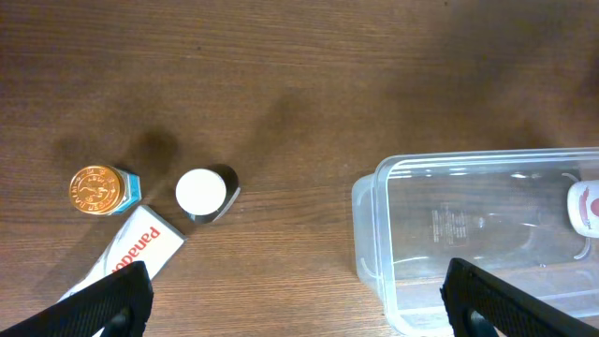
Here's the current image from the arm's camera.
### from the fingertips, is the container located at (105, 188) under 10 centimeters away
nope

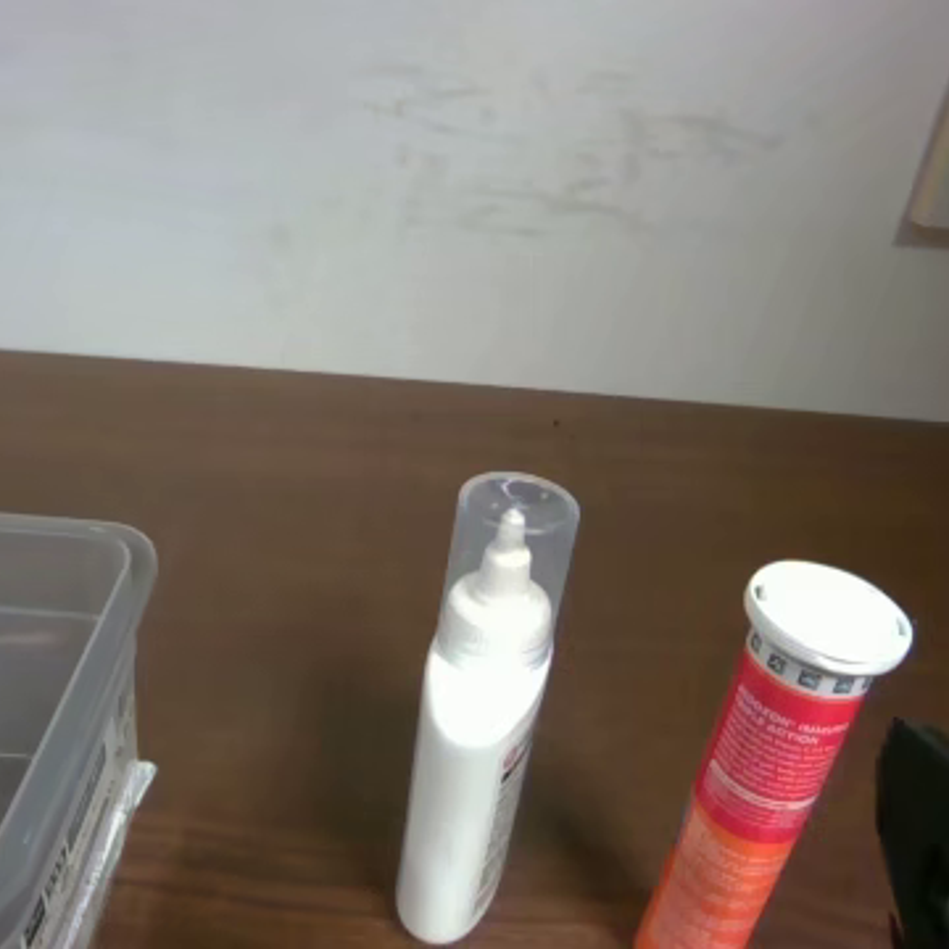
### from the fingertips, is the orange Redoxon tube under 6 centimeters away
nope

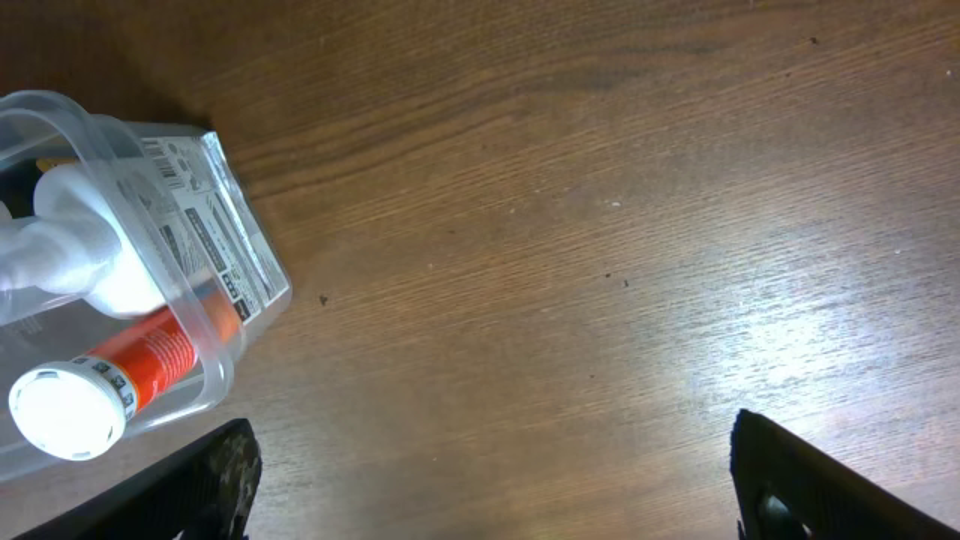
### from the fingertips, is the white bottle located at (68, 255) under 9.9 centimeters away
nope

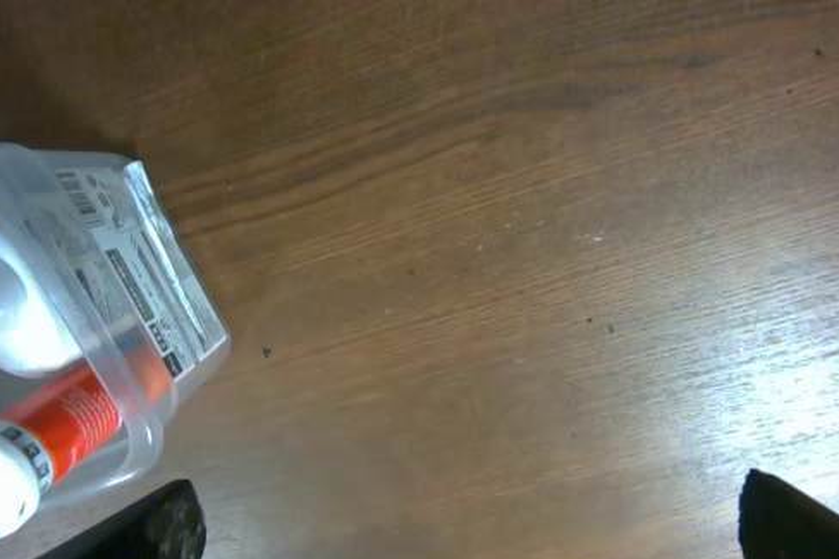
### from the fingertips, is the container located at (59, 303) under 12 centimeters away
nope

